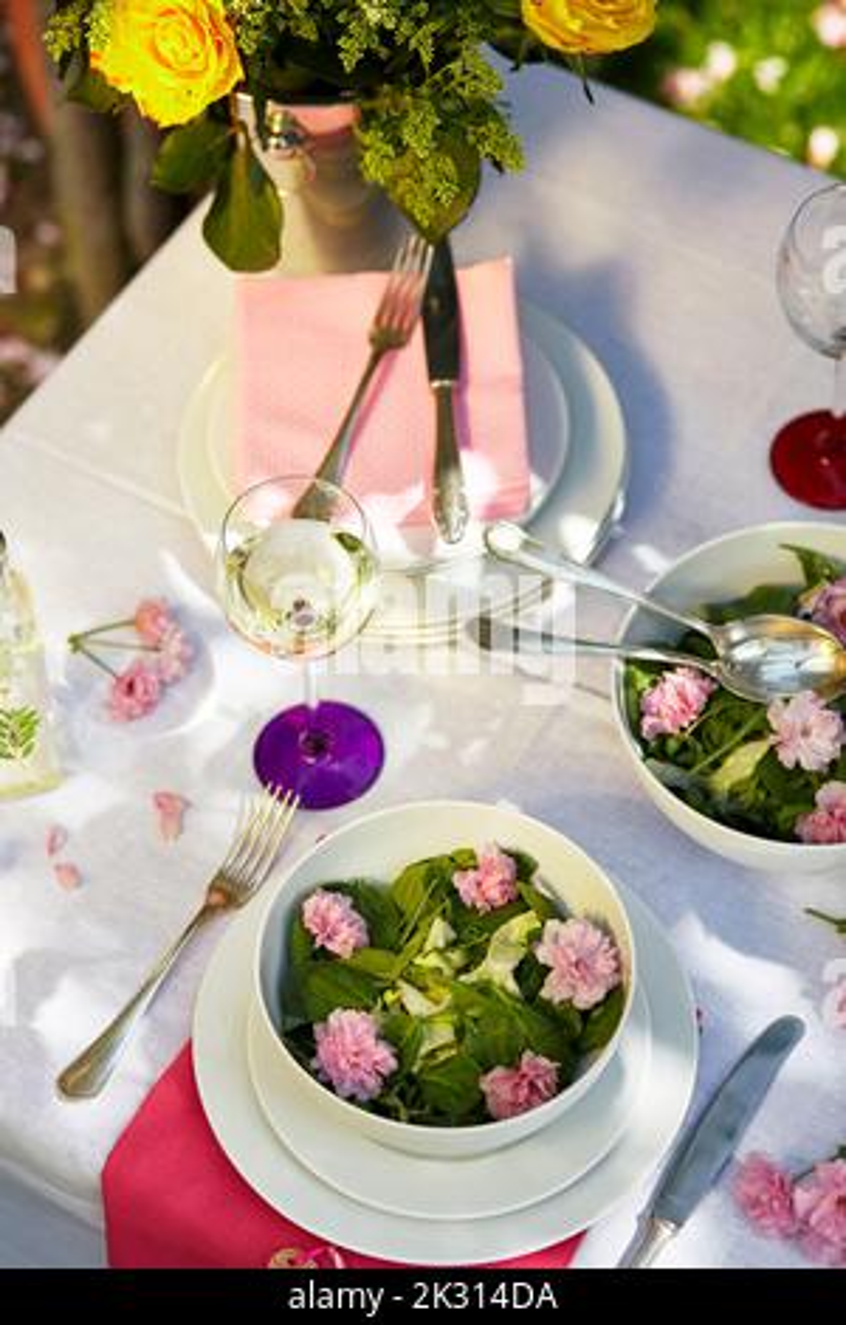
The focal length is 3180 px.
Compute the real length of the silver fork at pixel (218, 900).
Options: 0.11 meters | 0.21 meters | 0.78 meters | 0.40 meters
0.21 meters
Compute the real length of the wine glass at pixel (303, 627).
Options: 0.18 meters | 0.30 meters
0.18 meters
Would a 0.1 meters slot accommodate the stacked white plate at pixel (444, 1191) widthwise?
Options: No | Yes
No
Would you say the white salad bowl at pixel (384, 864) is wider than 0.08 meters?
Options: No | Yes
Yes
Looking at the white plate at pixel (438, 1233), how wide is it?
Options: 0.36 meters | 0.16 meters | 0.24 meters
0.24 meters
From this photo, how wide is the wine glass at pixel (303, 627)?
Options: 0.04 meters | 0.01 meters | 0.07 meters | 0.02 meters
0.07 meters
